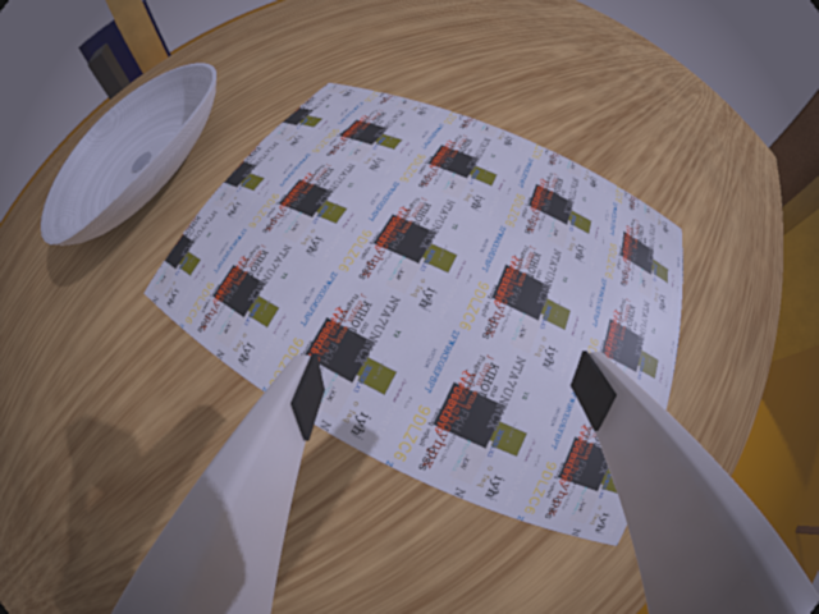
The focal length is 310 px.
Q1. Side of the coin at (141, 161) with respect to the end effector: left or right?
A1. left

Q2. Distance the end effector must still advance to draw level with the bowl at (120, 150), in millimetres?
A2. 169 millimetres

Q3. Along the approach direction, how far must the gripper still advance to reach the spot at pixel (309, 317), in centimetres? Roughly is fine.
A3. 6 centimetres

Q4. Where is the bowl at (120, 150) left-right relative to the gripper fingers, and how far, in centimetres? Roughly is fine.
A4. 29 centimetres to the left

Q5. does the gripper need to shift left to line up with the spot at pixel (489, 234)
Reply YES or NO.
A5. NO

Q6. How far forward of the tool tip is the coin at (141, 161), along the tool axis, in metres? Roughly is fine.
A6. 0.15 metres

